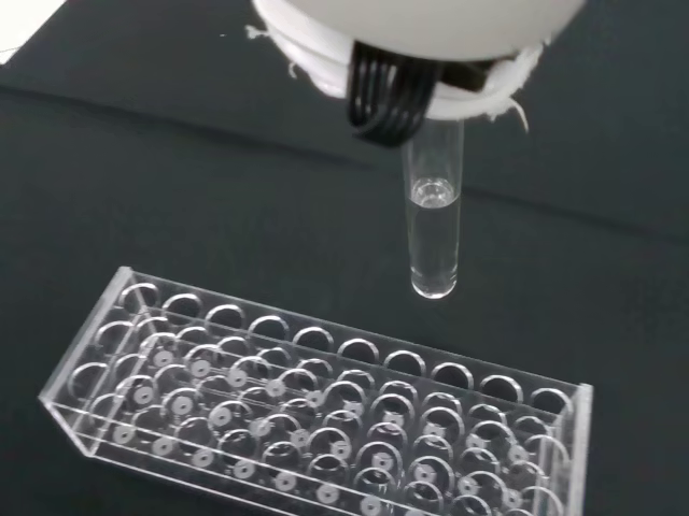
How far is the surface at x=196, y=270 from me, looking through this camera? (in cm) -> 44.3 cm from the camera.
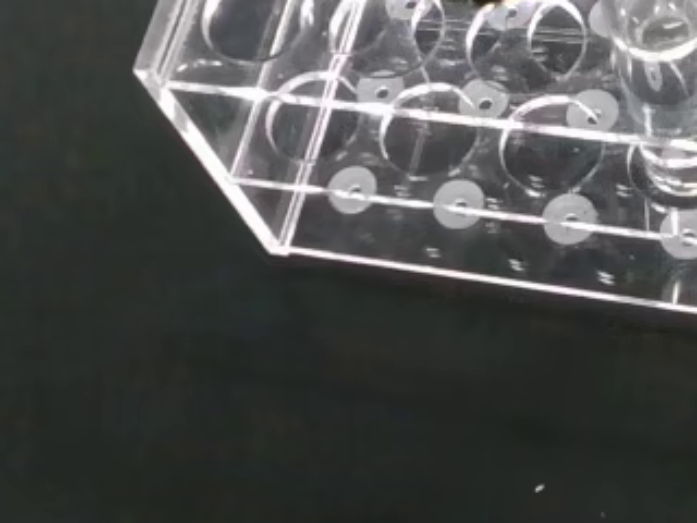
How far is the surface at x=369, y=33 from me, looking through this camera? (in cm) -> 29.8 cm from the camera.
